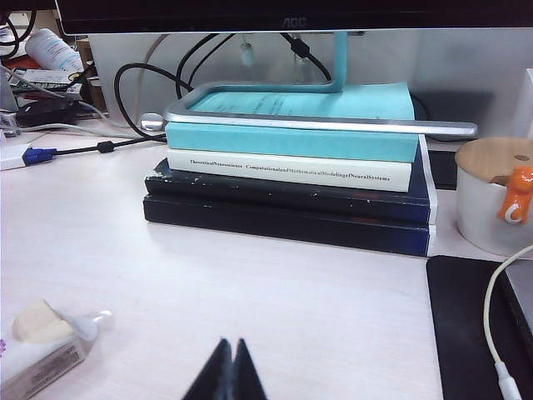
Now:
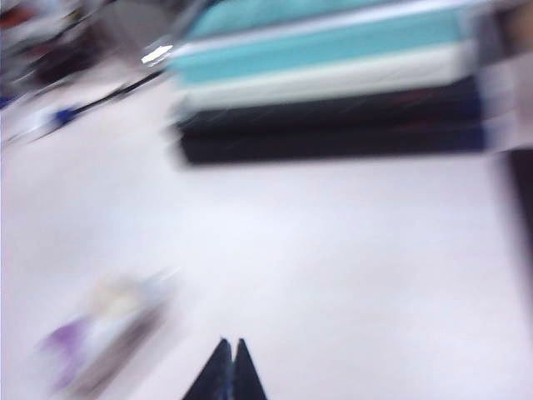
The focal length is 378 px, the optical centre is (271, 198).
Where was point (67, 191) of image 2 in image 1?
[20, 221]
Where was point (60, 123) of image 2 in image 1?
[33, 161]
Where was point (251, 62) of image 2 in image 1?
[235, 140]
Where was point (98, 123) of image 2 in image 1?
[72, 168]
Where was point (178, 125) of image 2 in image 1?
[153, 180]
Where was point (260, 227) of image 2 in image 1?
[208, 286]
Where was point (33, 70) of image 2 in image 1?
[24, 111]
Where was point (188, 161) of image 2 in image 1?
[153, 215]
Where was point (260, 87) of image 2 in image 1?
[237, 163]
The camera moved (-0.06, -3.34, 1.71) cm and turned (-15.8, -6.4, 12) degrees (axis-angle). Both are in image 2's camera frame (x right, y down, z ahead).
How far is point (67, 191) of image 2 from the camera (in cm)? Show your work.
In image 1: (20, 221)
Lens distortion: small
Corrected for the turn = (20, 221) rotated by (15.8, 6.4, -12) degrees = (75, 163)
Parallax in y = 163 - 191 = -28 px
Pixels from centre = 163 - 198 = -35 px
Depth = (focal length * move down - pixels from centre * move ahead) / parallax = (378 * (-3.34) - (-35) * 1.71) / (-28) = (-1262.52 - (-59.85)) / (-28) = -1202.67 / (-28) = 43.0 cm
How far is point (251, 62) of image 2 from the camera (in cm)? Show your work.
In image 1: (235, 140)
Lens distortion: small
Corrected for the turn = (235, 140) rotated by (15.8, 6.4, -12) degrees = (252, 32)
Parallax in y = 32 - 62 = -30 px
Pixels from centre = 32 - 198 = -166 px
Depth = (focal length * move down - pixels from centre * move ahead) / parallax = (378 * (-3.34) - (-166) * 1.71) / (-30) = (-1262.52 - (-283.86)) / (-30) = -978.66 / (-30) = 32.6 cm
